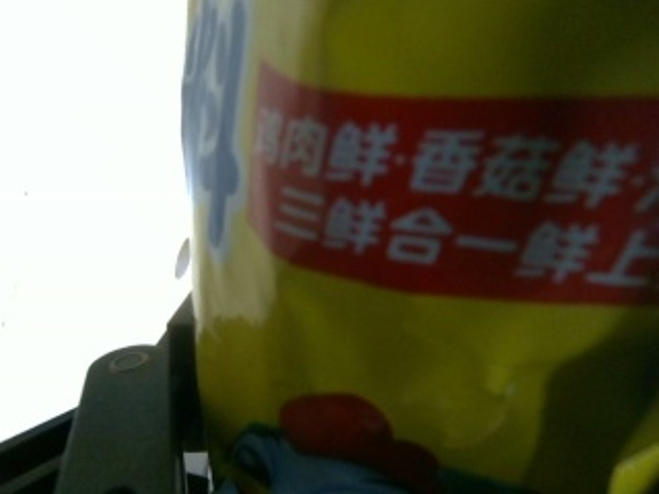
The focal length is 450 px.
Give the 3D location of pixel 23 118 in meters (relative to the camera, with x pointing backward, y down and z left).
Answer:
(-0.217, -0.062, 0.148)

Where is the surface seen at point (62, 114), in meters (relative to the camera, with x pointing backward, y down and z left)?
(-0.245, -0.072, 0.145)

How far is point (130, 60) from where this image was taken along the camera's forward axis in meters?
0.298

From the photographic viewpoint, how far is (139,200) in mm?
380

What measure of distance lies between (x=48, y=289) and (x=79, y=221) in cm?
4.7

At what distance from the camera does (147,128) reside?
353 millimetres

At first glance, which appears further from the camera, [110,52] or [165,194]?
[165,194]

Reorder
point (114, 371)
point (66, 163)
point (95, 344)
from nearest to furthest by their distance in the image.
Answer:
point (114, 371) → point (66, 163) → point (95, 344)

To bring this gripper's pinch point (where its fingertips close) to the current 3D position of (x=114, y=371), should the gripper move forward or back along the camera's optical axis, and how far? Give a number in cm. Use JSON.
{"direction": "back", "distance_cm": 3.0}

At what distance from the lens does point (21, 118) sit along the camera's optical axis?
0.217 m

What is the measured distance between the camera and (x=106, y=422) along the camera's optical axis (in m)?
0.070

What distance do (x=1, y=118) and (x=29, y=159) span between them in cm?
3.1

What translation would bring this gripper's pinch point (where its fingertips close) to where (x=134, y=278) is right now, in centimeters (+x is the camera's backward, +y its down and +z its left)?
(-31.1, 2.4, 19.3)

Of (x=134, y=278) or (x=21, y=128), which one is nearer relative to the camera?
(x=21, y=128)

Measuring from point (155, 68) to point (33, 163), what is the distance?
0.137m

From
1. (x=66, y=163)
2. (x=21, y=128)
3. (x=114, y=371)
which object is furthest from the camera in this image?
(x=66, y=163)

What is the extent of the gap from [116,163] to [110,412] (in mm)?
288

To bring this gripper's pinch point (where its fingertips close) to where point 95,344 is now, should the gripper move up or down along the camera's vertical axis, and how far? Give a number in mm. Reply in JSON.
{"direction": "down", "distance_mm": 77}

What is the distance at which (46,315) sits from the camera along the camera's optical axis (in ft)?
0.956

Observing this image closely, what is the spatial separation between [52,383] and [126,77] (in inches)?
8.88

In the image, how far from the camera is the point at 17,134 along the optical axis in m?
0.217

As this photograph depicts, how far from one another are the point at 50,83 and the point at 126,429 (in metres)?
0.223

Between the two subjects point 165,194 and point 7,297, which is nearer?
point 7,297

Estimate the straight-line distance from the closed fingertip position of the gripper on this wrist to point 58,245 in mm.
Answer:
247

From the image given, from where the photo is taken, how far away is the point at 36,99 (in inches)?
8.74

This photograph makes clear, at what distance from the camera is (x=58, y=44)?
0.738 ft

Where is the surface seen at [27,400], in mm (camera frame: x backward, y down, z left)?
(-301, 103, 202)
